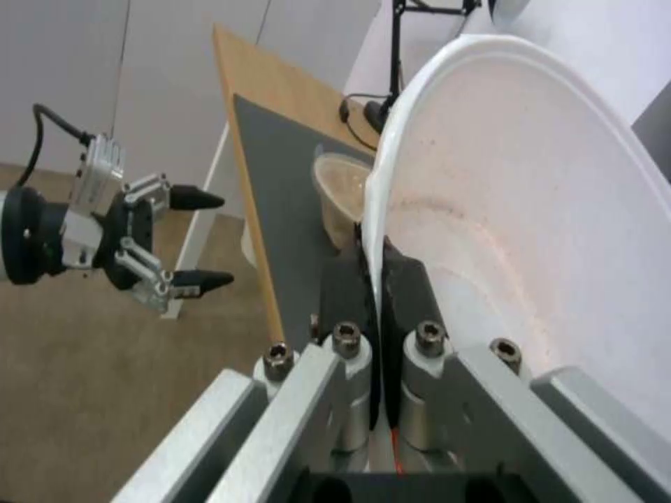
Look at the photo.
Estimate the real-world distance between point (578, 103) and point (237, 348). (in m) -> They're about 1.258 metres apart.
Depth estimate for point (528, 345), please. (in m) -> About 0.207 metres.
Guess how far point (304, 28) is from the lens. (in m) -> About 1.302 metres.
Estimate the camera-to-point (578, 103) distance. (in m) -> 0.178 metres.
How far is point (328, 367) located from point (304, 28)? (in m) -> Somewhere around 1.398 metres.
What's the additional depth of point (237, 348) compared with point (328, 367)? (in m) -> Point (237, 348) sits 1.204 metres further back.
